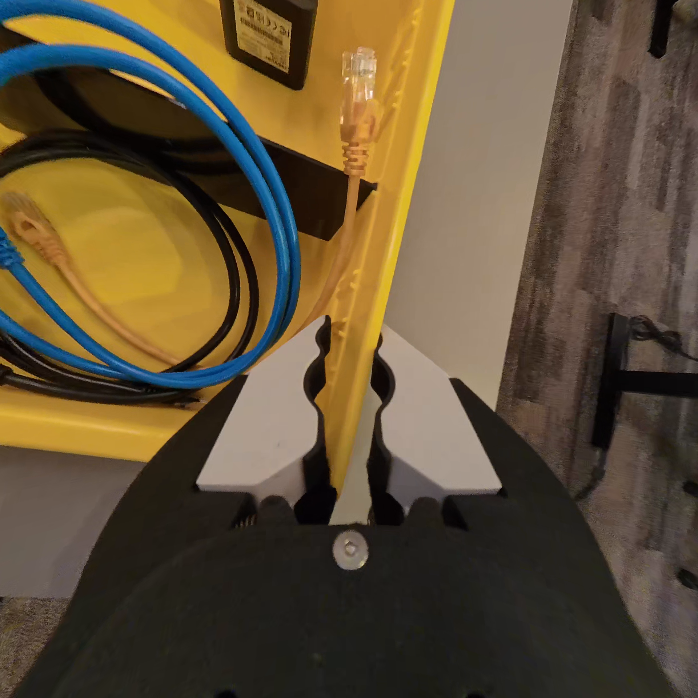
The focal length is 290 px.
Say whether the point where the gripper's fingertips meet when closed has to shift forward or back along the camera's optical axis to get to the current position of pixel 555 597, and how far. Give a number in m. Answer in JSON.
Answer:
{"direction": "back", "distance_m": 0.108}

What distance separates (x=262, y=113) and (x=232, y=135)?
11.3 centimetres

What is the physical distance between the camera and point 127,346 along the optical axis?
174mm

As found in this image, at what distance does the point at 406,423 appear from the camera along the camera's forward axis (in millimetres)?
78

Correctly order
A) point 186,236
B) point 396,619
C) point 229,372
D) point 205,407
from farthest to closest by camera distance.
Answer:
point 186,236 → point 229,372 → point 205,407 → point 396,619

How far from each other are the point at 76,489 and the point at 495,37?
1.518 ft

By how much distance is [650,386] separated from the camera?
107.1 cm

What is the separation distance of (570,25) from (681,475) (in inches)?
79.74

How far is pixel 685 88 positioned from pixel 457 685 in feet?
8.172

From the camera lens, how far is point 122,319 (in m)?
0.174

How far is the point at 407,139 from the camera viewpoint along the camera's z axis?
4.88 inches

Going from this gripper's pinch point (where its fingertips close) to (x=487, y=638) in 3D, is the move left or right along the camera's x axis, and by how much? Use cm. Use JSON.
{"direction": "right", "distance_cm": 1.9}

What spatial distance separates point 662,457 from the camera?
131.8cm

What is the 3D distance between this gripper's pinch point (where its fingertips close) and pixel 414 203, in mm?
138

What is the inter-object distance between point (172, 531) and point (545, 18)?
1.510ft

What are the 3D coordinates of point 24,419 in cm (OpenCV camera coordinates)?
(-13.3, 2.9, 12.0)

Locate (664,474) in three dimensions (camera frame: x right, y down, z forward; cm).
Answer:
(141.7, 56.4, 131.8)

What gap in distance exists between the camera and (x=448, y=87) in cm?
24.3

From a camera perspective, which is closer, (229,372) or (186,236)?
(229,372)

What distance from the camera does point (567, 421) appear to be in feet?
3.820

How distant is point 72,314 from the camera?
6.56 inches

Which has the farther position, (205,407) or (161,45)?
(161,45)

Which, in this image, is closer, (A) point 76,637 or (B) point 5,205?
(A) point 76,637

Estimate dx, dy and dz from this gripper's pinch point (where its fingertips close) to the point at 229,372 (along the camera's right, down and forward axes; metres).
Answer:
(-0.063, 0.027, 0.001)

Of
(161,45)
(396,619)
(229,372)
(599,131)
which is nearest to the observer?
(396,619)

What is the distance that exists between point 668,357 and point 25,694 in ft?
6.552

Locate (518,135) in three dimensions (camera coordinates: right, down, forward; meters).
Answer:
(0.151, -0.190, 0.261)
